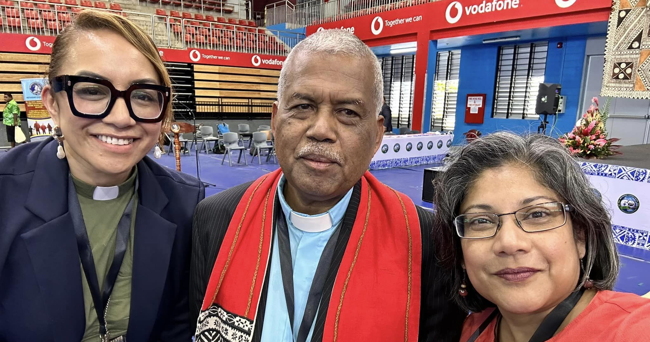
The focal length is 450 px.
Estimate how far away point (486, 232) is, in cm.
53.7
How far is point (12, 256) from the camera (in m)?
0.580
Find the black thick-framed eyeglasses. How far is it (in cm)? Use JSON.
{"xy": [106, 96], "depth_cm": 59.9}
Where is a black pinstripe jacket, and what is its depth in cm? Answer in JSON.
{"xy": [217, 226], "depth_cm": 67.9}
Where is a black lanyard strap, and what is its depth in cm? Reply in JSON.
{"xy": [88, 253], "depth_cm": 62.7}
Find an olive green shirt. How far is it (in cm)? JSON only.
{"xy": [104, 254], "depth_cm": 64.8}
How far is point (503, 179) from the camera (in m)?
0.541
